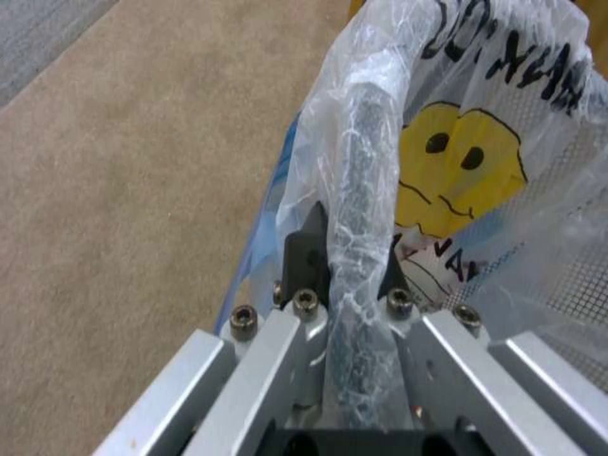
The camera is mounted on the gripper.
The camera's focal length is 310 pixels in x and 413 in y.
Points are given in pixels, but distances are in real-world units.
Operator: Work out how far pixel (582, 309) is from pixel (168, 269). Round it. Tell me briefly.
Robot: About 46 centimeters.
Operator: Nearer to camera: pixel (183, 137), or pixel (523, 97)? Tell me briefly.
Robot: Closer: pixel (523, 97)
Operator: Is pixel (194, 85) or pixel (459, 61) the nearer one? Tell me briefly.
Robot: That would be pixel (459, 61).
Operator: Please tell me the depth of pixel (582, 309) as seen from the camera. Round it. Tell me briefly.
Robot: Maybe 18 centimeters.
Operator: Judge whether pixel (73, 247) lies more than 100 centimeters away from the camera.
Robot: no
Operator: Could you estimate how far pixel (168, 269) is from the camera? Round it. Tell me briefly.
Robot: That's 46 centimeters.
Operator: What's the distance between pixel (194, 85) and pixel (73, 247)? Round it. Tell me briefly.
Robot: Approximately 33 centimeters.
